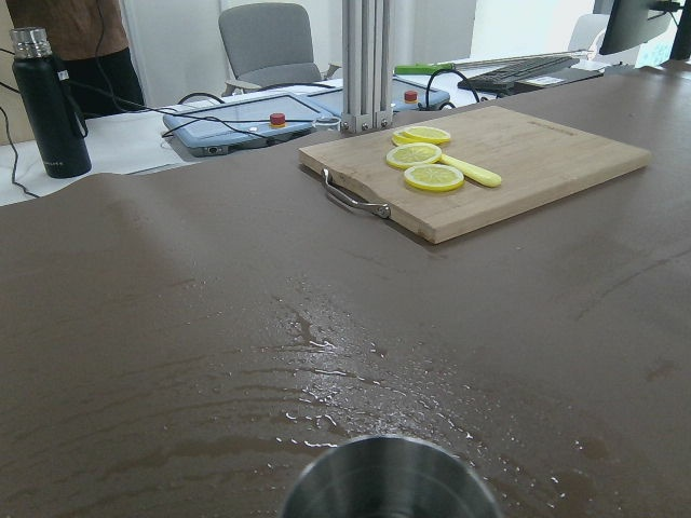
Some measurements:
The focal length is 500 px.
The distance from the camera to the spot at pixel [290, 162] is 59.7cm.
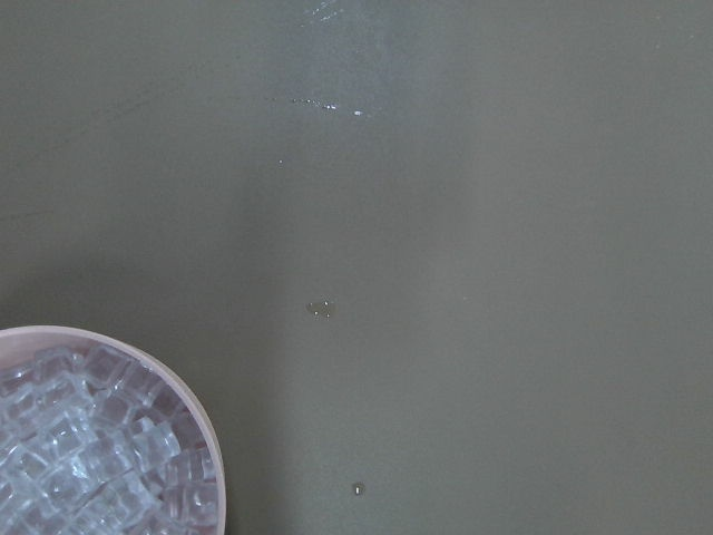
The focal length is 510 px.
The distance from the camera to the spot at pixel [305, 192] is 39.2cm.
